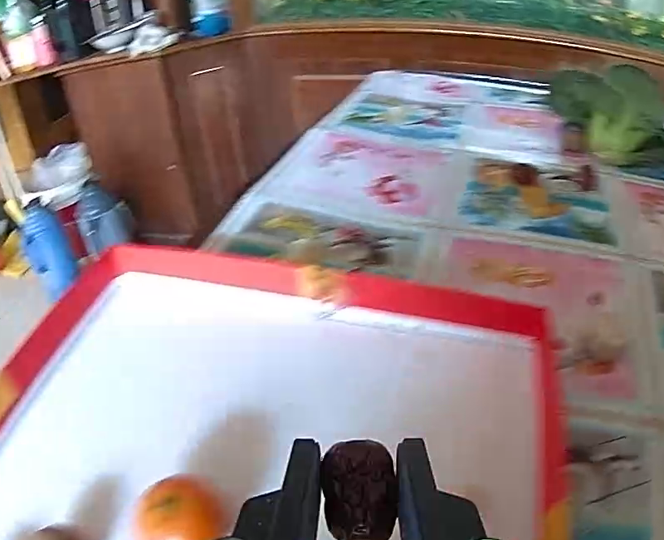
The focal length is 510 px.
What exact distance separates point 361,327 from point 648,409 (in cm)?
16.0

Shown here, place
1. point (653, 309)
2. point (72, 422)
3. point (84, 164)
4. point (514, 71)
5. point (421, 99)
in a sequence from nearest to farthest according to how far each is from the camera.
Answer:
point (72, 422) → point (653, 309) → point (421, 99) → point (514, 71) → point (84, 164)

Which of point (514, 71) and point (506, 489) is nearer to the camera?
point (506, 489)

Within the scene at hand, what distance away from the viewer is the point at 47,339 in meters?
0.24

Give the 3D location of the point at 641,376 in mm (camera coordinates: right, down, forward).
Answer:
(167, 54, 235)

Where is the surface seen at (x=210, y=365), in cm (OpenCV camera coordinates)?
(-6.2, 4.7, 25.2)

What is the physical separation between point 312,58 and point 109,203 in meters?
0.76

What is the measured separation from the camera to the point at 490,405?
22.7 centimetres

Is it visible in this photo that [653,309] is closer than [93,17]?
Yes

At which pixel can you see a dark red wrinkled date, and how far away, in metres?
(358, 493), 0.102 metres

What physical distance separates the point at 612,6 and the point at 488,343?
1266 mm

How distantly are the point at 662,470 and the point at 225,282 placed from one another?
25.1cm

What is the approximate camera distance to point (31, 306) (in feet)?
5.13

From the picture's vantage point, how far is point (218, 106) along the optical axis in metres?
1.44

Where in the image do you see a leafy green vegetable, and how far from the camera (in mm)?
(613, 113), 417 mm

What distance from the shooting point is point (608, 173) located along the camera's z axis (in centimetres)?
43.0

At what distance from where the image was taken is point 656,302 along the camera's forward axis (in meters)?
0.28

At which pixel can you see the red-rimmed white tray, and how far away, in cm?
[211, 362], 25.3 cm

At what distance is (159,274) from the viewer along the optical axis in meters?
0.30

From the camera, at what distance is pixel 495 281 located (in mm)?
310
